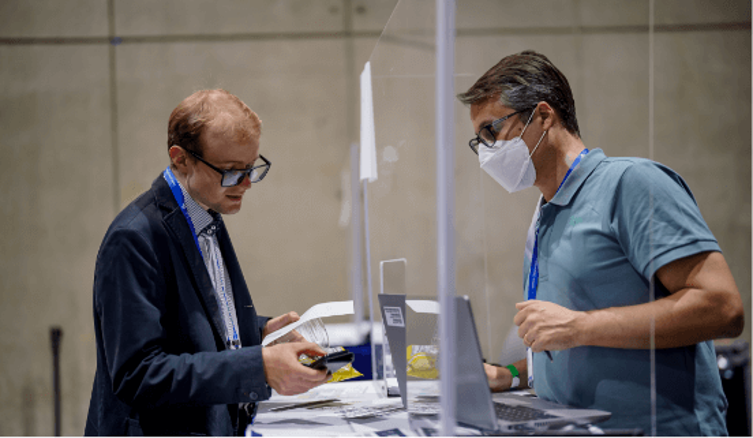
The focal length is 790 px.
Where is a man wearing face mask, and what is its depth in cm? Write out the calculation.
Pixel: (606, 264)
Edge pixels: (505, 59), (688, 433)
Apparent span = √((688 - 505)² + (433 - 59)²) = 416 px
Real span ≈ 65.8 cm
Distance from the camera = focal length · real span / apparent span = 790 · 65.8 / 416 = 125.0 cm
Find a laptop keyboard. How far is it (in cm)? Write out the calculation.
Pixel: (520, 412)
Edge pixels: (494, 410), (555, 416)
Apparent span = √((555 - 494)² + (416 - 410)²) = 61 px
Real span ≈ 9.0 cm
Distance from the camera = focal length · real span / apparent span = 790 · 9.0 / 61 = 116.6 cm
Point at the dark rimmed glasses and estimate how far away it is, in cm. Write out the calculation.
Pixel: (238, 175)
Edge pixels: (184, 149), (265, 175)
Apparent span = √((265 - 184)² + (175 - 149)²) = 85 px
Real span ≈ 17.1 cm
Distance from the camera = focal length · real span / apparent span = 790 · 17.1 / 85 = 158.9 cm
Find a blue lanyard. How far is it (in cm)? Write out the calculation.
Pixel: (197, 242)
Edge pixels: (167, 167), (238, 344)
Apparent span = √((238 - 167)² + (344 - 167)²) = 191 px
Real span ≈ 37.7 cm
Distance from the camera = focal length · real span / apparent span = 790 · 37.7 / 191 = 155.9 cm
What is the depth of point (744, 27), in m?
1.130
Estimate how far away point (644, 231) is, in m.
1.210
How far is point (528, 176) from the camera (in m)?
1.484
